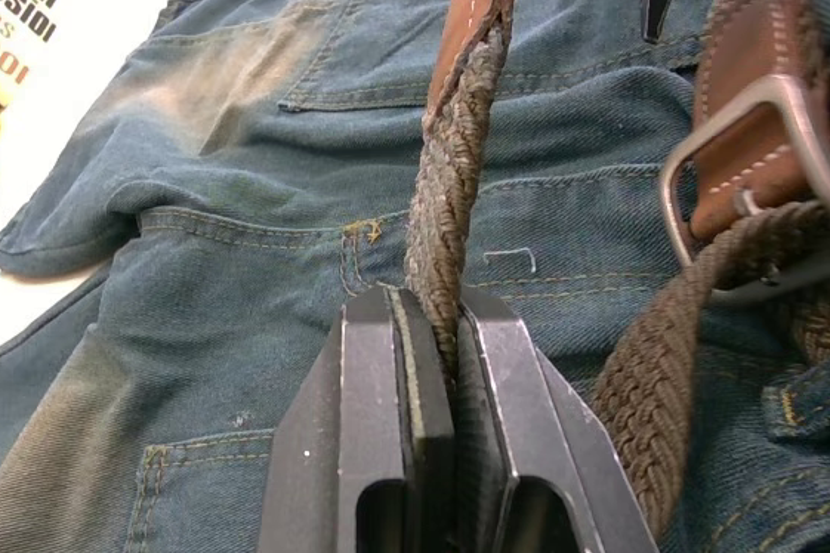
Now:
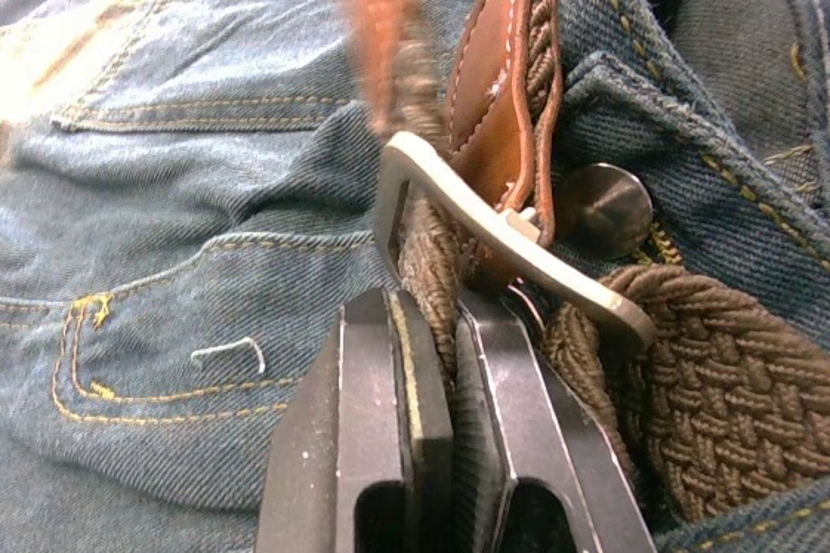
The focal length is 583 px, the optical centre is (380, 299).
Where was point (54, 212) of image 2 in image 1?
[293, 173]
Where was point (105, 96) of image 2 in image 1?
[319, 83]
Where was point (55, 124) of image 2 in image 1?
[281, 107]
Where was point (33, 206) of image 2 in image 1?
[272, 170]
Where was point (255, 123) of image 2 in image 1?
hidden
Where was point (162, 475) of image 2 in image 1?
hidden
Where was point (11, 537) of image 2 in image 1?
hidden
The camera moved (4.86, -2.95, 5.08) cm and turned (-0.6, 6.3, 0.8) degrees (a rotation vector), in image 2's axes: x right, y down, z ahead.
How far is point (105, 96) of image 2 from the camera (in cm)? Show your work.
Same point in image 1: (319, 83)
Lens distortion: small
Corrected for the turn = (319, 83) rotated by (0.6, -6.3, -0.8) degrees = (250, 73)
Parallax in x = 250 - 105 = 145 px
Pixels from centre = 250 - 380 = -130 px
Depth = (focal length * move right - pixels from centre * move ahead) / parallax = (583 * 4.86 - (-130) * 5.08) / 145 = (2833.38 - (-660.4)) / 145 = 3493.78 / 145 = 24.1 cm
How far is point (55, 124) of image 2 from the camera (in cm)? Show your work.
Same point in image 1: (281, 107)
Lens distortion: small
Corrected for the turn = (281, 107) rotated by (0.6, -6.3, -0.8) degrees = (210, 97)
Parallax in x = 210 - 55 = 155 px
Pixels from centre = 210 - 380 = -170 px
Depth = (focal length * move right - pixels from centre * move ahead) / parallax = (583 * 4.86 - (-170) * 5.08) / 155 = (2833.38 - (-863.6)) / 155 = 3696.98 / 155 = 23.9 cm
